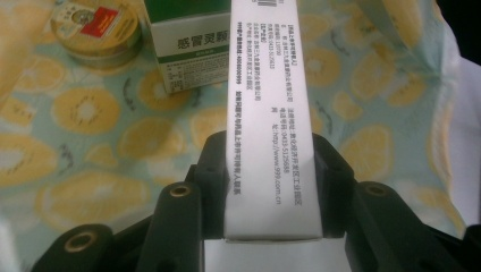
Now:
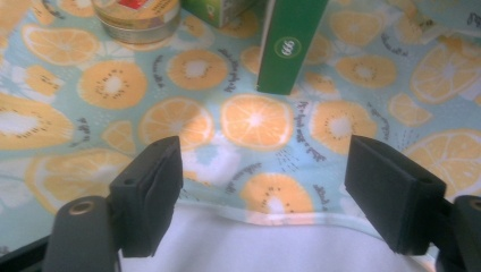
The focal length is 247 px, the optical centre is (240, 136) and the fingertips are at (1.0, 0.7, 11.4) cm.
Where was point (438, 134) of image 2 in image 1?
[365, 128]
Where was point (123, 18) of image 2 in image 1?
[88, 49]
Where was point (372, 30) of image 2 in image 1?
[321, 28]
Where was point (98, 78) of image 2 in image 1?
[70, 105]
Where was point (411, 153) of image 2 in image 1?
[347, 145]
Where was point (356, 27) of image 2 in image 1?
[307, 27]
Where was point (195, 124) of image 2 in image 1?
[169, 139]
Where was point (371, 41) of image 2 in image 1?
[321, 37]
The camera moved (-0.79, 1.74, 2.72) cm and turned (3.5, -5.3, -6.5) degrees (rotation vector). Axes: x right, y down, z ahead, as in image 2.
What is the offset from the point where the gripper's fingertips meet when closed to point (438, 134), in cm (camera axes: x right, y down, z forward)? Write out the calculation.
In image 1: (365, 128)
Lens distortion: small
Corrected for the turn = (365, 128) rotated by (-3.5, 5.3, 6.5) degrees = (395, 159)
Shift in x = 395 − 438 = -43 px
Pixels from centre = 395 − 240 = 155 px
Depth = (focal length × move right − pixels from centre × move ahead) / shift = (247 × (-0.79) − 155 × 2.72) / (-43) = (-195.13 − 421.6) / (-43) = -616.73 / (-43) = 14.3 cm
Right of the camera = (x − centre x) × depth / focal length = (438 − 240) × 14.3 / 247 = 11.5 cm
Down from the camera = (y − centre y) × depth / focal length = (134 − 136) × 14.3 / 247 = -0.1 cm
From the fingertips = (right, down, depth) − fingertips = (11.5, -0.1, 14.3) − (1.0, 0.7, 11.4) = (10.5, -0.8, 2.9) cm
Would the fingertips close on that exact spot? no
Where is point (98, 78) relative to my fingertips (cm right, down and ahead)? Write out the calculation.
In image 1: (70, 105)
Lens distortion: small
Corrected for the turn = (70, 105) rotated by (-3.5, 5.3, 6.5) degrees = (106, 105)
Shift in y = 105 − 78 = 27 px
Pixels from centre = 105 − 136 = -31 px
Depth = (focal length × move down − pixels from centre × move ahead) / shift = (247 × 1.74 − (-31) × 2.72) / 27 = (429.78 − (-84.32)) / 27 = 514.1 / 27 = 19.0 cm
Right of the camera ≈ -11.1 cm
Down from the camera ≈ -4.5 cm
From the fingertips = (right, down, depth) − fingertips = (-11.1, -4.5, 19.0) − (1.0, 0.7, 11.4) = (-12.1, -5.2, 7.6) cm
Would the fingertips close on that exact spot? no
